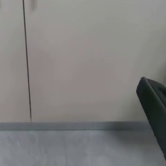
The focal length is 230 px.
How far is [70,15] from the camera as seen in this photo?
1.896ft

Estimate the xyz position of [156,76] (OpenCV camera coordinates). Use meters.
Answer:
(0.217, -0.019, 0.763)

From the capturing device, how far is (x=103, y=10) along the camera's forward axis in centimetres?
58.7

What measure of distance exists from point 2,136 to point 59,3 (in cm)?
59.1

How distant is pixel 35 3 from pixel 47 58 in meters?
0.163

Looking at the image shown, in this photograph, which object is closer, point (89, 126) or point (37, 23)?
point (37, 23)

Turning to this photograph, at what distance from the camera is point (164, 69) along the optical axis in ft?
2.473

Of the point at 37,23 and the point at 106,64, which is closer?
the point at 37,23

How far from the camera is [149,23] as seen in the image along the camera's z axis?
2.086 ft

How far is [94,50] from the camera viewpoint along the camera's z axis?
660mm

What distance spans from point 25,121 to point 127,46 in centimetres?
43.0

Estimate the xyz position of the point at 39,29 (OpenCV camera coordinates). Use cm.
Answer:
(-11.0, -13.6, 58.6)

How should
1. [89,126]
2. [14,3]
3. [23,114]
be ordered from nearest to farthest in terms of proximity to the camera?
[14,3] → [23,114] → [89,126]

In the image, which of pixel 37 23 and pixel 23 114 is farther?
pixel 23 114

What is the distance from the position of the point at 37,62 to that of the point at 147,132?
1.921 feet

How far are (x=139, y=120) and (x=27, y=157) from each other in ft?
1.458

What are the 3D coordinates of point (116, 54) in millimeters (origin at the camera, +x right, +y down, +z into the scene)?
(89, -78, 685)

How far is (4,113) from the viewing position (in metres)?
0.771

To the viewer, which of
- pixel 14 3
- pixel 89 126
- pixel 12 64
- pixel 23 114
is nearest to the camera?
pixel 14 3

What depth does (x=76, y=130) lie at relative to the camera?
964mm

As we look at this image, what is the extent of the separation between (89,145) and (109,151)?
81 mm

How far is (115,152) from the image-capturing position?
0.924m

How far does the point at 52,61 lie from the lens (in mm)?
660
